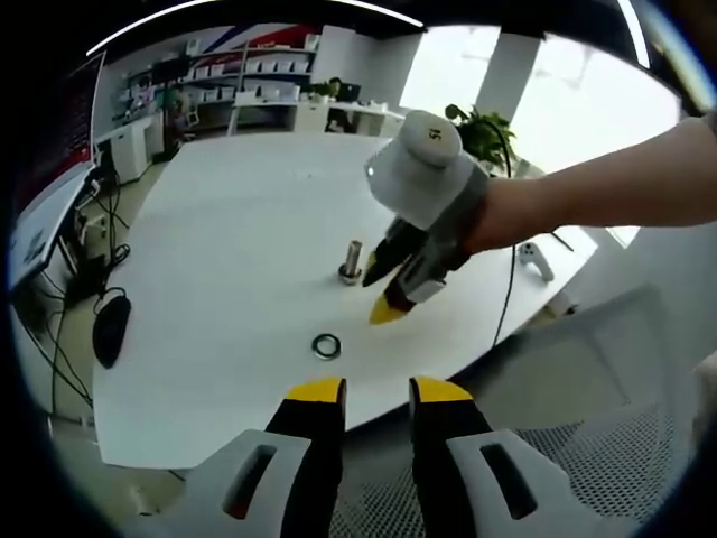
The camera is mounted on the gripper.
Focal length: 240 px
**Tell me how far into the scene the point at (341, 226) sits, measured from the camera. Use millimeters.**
Estimated at 463 millimeters.

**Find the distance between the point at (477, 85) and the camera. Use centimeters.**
I'd estimate 231 centimeters.

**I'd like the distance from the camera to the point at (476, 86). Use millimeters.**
About 2331 millimeters.

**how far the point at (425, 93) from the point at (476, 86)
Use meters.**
That's roughly 0.98 meters.

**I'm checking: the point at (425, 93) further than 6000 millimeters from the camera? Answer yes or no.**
no

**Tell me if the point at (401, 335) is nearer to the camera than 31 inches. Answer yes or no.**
yes

